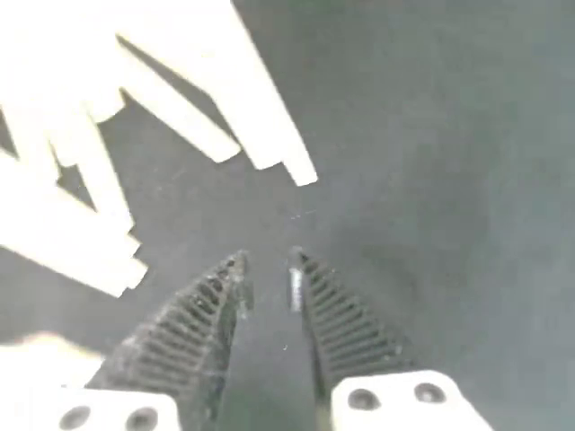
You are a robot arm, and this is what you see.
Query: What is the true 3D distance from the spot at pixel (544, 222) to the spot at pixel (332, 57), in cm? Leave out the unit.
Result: 14.8
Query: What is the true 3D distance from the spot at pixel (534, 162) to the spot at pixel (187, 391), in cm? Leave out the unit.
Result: 21.3
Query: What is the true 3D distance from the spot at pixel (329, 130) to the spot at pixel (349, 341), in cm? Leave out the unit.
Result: 12.2
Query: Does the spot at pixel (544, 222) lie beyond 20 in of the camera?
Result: No.
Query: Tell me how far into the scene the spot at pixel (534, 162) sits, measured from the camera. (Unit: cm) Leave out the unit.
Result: 21.8
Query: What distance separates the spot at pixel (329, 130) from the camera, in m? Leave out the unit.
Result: 0.192
